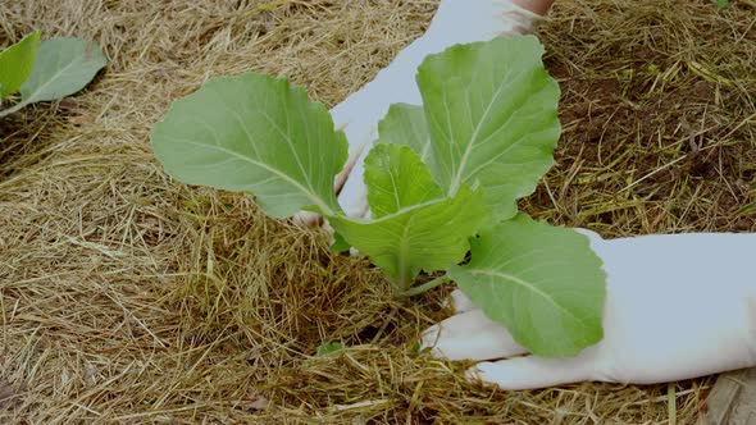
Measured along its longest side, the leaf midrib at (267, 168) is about 11 centimetres.
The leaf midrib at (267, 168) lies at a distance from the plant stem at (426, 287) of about 12 centimetres.
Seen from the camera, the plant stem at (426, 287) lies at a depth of 69 centimetres.
